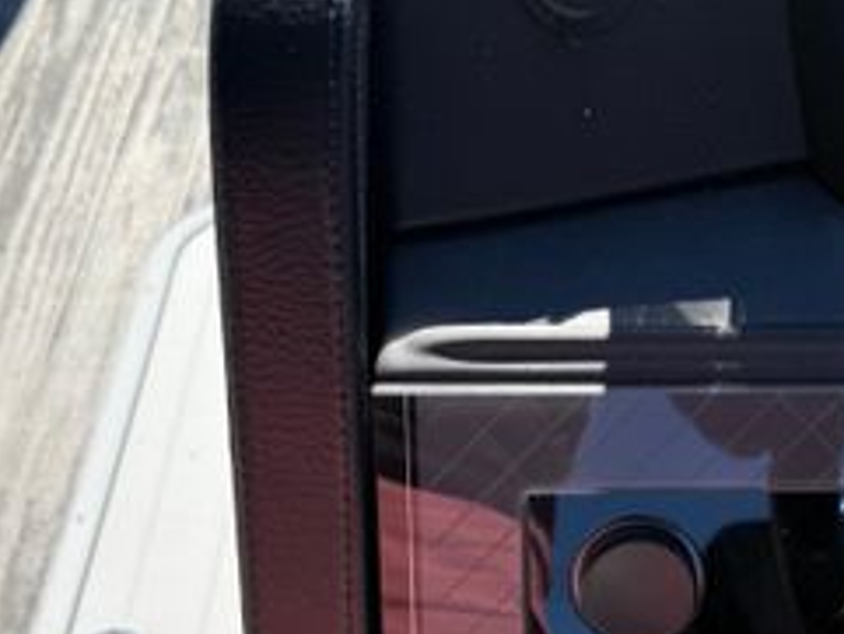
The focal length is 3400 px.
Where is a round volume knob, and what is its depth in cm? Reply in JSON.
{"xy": [639, 583], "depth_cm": 117.6}
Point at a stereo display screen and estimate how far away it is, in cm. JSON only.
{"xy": [768, 604], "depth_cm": 118.6}
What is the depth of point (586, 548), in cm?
117.5
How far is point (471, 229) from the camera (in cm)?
120.9
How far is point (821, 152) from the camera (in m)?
1.222
